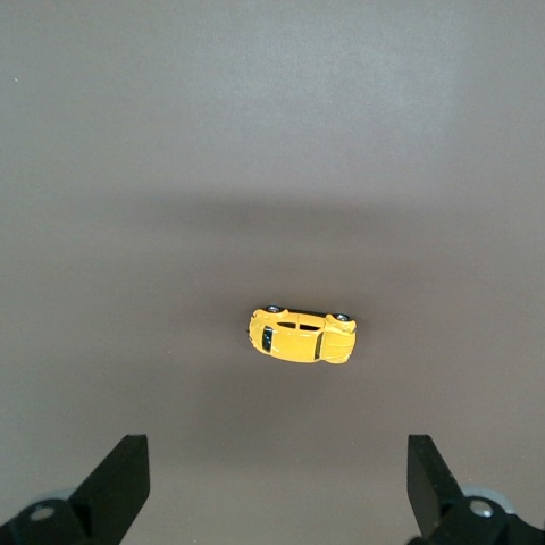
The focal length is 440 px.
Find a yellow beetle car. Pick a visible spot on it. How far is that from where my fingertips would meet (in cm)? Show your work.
Where the fingertips would meet: at (279, 443), depth ≈ 16.4 cm
Yellow beetle car: at (286, 334), depth ≈ 41.2 cm
Forward = object depth - fingertip depth = 41.2 - 16.4 = 24.8 cm
Right of the fingertips ≈ -0.8 cm
Down from the fingertips ≈ -0.9 cm
Straight-line distance = sqrt(forward^2 + right^2 + down^2) = sqrt(24.8^2 + (-0.8)^2 + (-0.9)^2) = 24.8 cm
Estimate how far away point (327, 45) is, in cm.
36.7
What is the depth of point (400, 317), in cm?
44.4
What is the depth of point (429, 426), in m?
0.484
